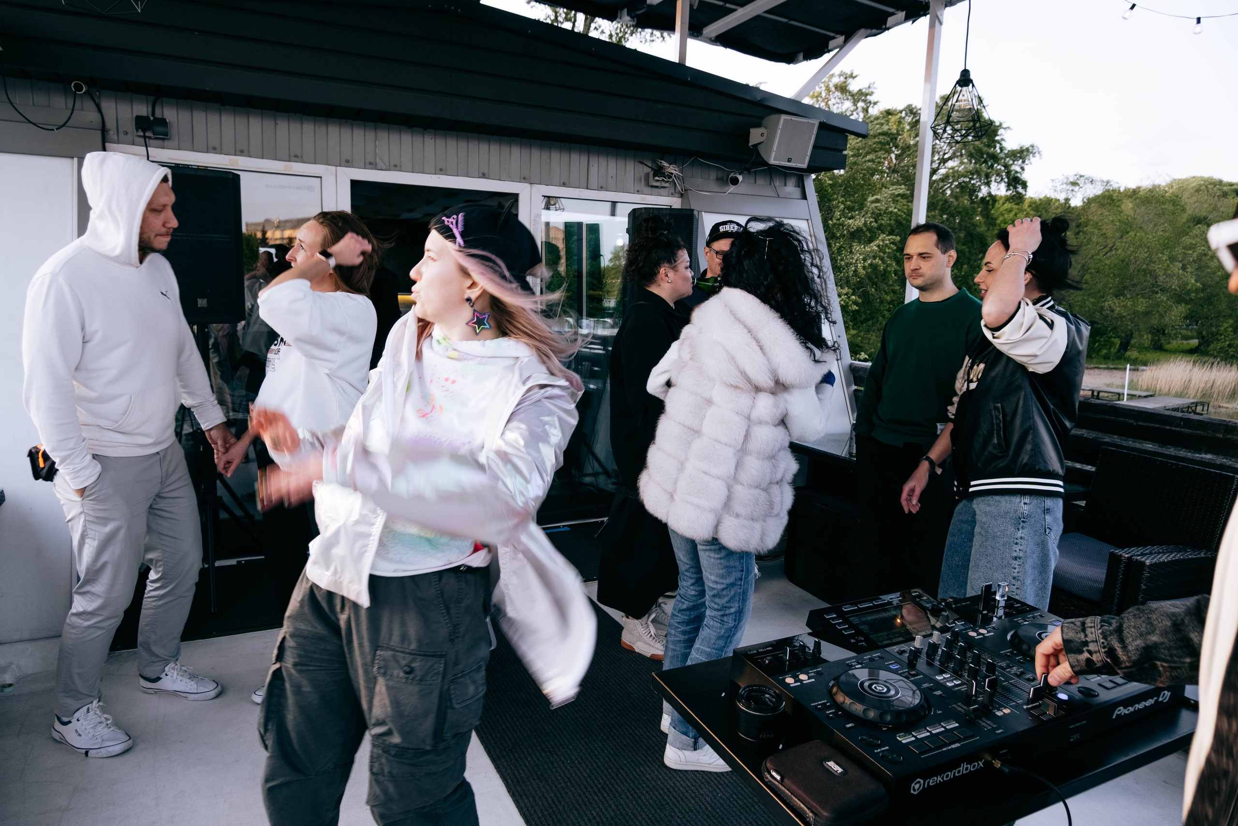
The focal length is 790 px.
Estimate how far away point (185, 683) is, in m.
2.749
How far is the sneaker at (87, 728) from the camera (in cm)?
247.4
